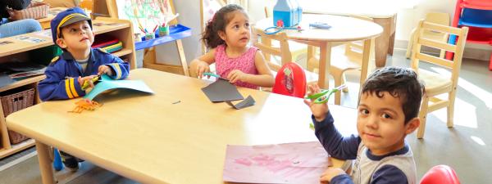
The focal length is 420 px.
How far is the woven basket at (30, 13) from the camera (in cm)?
355.1
